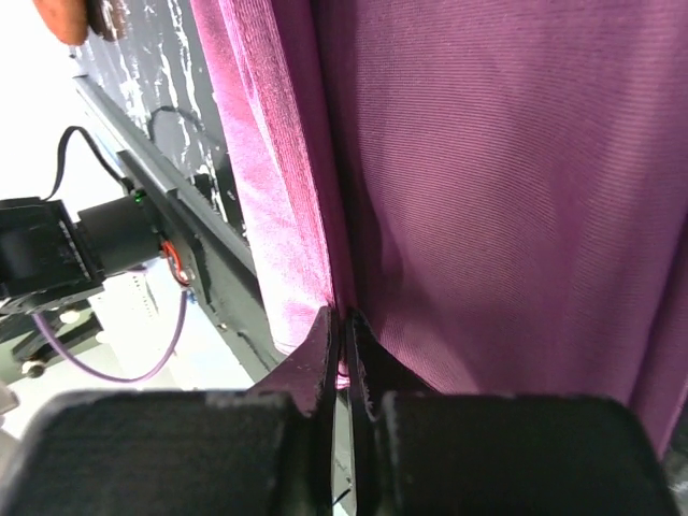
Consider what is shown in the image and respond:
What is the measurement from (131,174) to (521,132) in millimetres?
412

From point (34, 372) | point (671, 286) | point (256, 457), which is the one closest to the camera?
point (256, 457)

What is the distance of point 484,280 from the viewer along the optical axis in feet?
0.34

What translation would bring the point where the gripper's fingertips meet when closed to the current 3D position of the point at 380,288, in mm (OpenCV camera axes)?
(12, -11, -8)

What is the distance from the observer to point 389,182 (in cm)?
11.5

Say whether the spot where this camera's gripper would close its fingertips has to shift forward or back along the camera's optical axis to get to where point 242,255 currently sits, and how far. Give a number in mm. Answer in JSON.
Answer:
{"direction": "forward", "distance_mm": 122}

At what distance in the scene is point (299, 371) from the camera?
0.289 feet

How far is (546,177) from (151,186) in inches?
14.76

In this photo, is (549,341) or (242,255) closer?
(549,341)

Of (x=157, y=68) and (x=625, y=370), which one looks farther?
(x=157, y=68)

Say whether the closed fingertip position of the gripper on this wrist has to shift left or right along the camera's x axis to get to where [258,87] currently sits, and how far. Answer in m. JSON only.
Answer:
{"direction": "left", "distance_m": 0.022}

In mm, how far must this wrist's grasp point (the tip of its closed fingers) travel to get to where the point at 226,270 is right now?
174

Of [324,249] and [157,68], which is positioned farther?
[157,68]

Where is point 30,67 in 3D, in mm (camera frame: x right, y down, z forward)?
(-400, -246, 524)

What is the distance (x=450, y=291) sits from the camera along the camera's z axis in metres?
0.11

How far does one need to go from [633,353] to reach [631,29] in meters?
0.06

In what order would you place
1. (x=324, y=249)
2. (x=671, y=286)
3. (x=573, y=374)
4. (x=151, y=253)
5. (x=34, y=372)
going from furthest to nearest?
(x=34, y=372) > (x=151, y=253) > (x=324, y=249) > (x=573, y=374) > (x=671, y=286)

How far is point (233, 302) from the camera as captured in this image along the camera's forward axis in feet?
1.05

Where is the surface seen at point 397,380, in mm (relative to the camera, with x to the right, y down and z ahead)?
(10, 23, 83)

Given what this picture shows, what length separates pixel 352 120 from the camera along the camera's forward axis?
11.7 centimetres

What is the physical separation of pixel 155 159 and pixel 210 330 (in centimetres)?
18.4

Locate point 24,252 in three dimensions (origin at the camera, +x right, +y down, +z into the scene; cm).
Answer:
(-24.5, -0.8, 31.4)

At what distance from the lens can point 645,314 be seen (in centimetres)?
7.4

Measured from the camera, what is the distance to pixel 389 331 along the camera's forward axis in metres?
0.15

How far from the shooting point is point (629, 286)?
7.4cm
